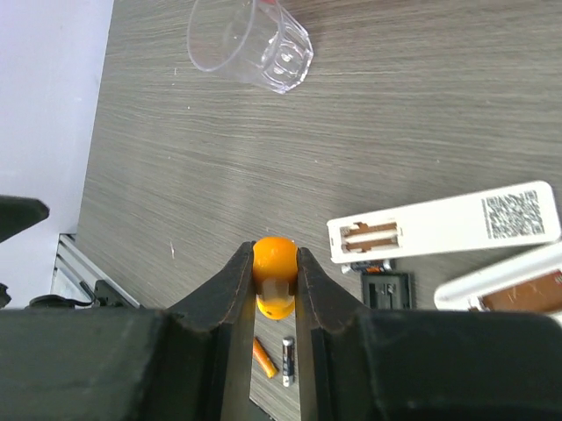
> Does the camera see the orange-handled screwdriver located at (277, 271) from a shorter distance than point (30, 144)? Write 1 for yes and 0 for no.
1
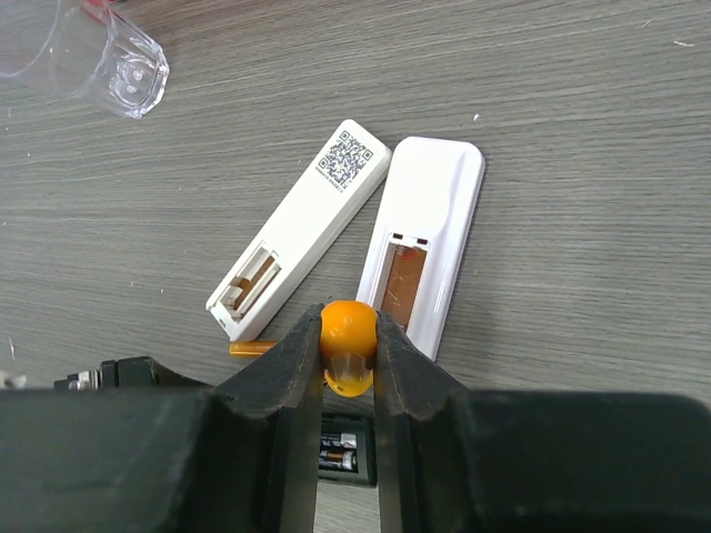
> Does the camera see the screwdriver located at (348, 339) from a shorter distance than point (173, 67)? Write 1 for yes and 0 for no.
1
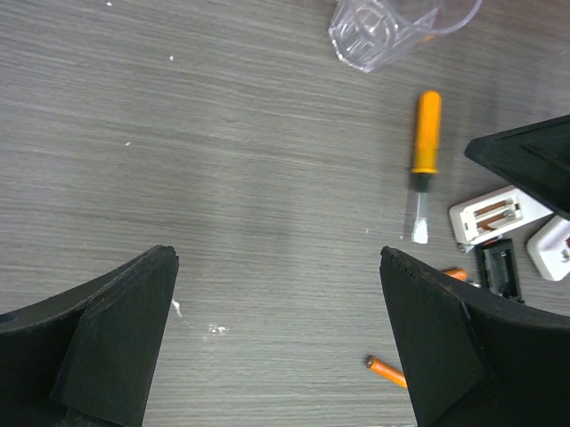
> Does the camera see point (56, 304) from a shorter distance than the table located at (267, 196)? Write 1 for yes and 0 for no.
1
